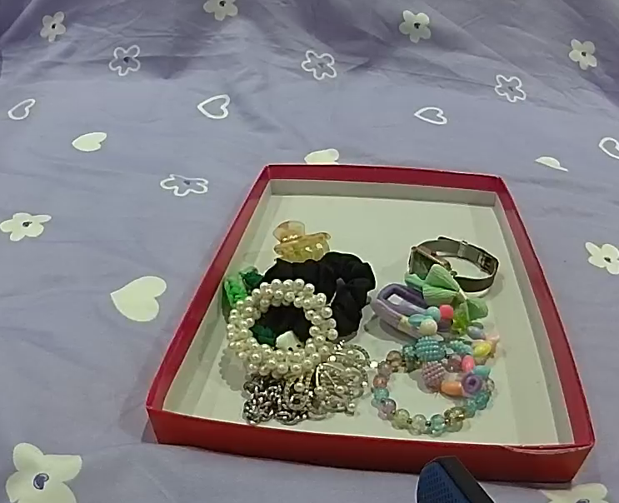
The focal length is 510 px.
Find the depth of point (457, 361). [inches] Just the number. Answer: 10.6
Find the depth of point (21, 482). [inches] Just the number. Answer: 7.5
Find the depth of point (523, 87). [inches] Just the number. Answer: 24.0
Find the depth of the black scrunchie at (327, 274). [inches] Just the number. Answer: 12.8
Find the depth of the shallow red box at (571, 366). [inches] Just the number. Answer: 9.6
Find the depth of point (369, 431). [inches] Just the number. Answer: 9.6
